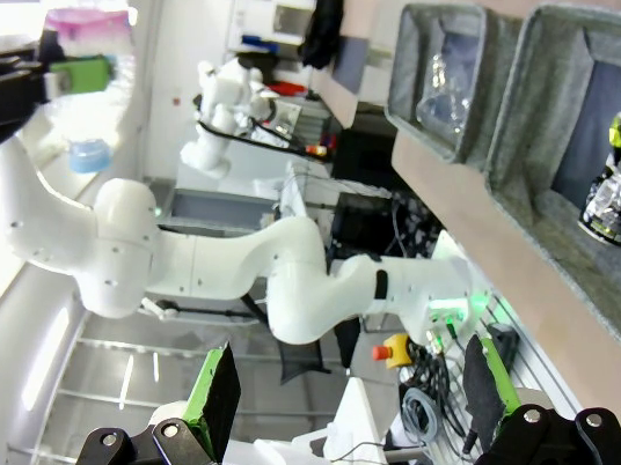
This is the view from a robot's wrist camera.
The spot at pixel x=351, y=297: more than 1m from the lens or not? no
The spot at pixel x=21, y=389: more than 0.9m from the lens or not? yes
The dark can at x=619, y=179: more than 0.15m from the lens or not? yes
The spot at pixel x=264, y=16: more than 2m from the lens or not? yes
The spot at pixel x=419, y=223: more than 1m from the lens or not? yes
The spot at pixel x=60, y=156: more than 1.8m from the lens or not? yes
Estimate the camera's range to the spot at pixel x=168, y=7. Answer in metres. around 3.97m
